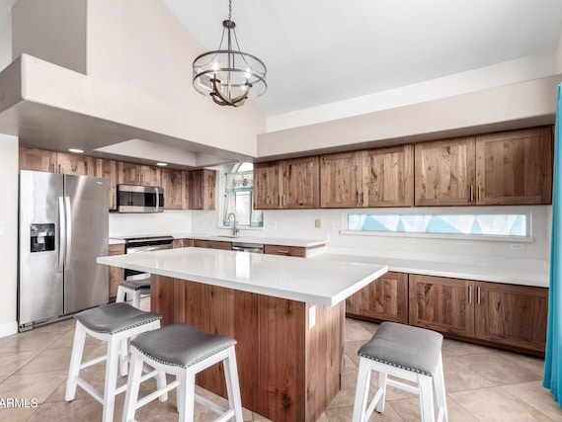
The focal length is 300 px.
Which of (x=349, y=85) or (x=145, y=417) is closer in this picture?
(x=145, y=417)

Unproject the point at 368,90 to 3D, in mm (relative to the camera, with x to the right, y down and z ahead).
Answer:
(1076, -1471, 3620)

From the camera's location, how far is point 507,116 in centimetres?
262

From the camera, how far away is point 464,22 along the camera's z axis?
102 inches

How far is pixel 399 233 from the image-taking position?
3708mm

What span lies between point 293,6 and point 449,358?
355 centimetres

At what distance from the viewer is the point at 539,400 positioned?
2068 millimetres

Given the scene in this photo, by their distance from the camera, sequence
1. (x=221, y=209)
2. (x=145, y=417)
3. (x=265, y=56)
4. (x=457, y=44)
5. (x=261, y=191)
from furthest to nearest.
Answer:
(x=221, y=209) → (x=261, y=191) → (x=265, y=56) → (x=457, y=44) → (x=145, y=417)

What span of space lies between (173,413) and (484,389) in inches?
87.7

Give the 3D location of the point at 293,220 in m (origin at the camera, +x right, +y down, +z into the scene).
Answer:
(0.20, 0.15, 4.60)

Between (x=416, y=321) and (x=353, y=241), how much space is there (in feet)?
4.19

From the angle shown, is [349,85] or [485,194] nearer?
[485,194]

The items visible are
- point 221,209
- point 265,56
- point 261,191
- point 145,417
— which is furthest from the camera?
point 221,209

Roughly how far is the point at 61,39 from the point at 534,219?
4838 mm

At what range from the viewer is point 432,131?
9.81ft

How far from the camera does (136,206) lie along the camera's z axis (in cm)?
477

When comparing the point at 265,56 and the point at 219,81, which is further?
the point at 265,56

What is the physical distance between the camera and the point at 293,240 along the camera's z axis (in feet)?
14.2

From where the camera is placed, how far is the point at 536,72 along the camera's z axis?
2.81m

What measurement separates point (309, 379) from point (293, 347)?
213 mm

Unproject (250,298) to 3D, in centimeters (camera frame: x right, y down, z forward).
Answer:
(-20, 57, 192)

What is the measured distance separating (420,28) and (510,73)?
41.0 inches

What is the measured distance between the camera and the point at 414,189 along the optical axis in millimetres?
3307
